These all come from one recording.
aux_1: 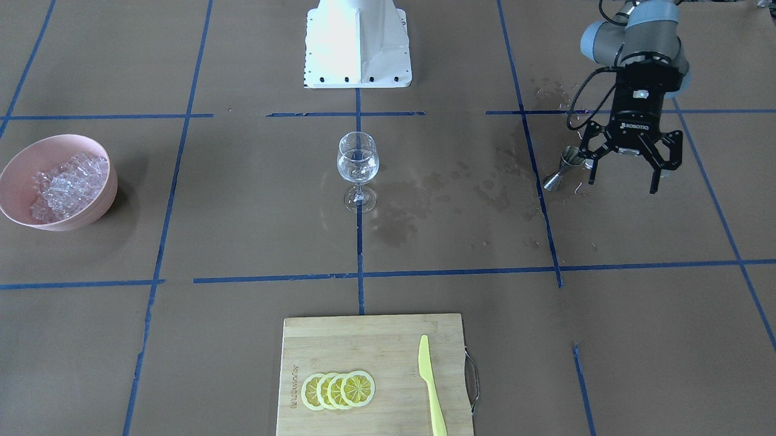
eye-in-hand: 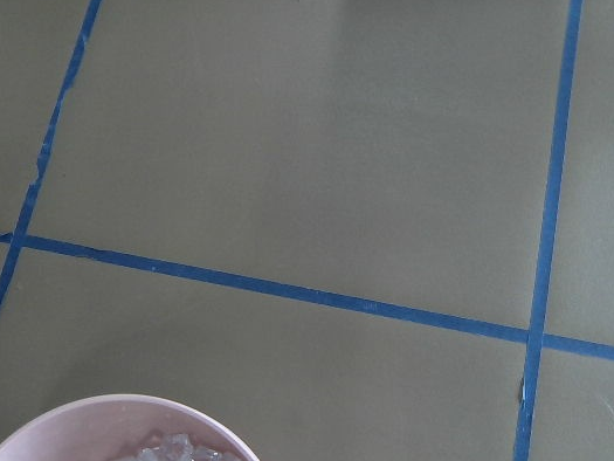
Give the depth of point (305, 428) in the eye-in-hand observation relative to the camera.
38.5 centimeters
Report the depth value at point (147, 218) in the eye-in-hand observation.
42.8 centimeters
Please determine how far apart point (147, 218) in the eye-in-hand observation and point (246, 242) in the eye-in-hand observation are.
8.1 centimeters
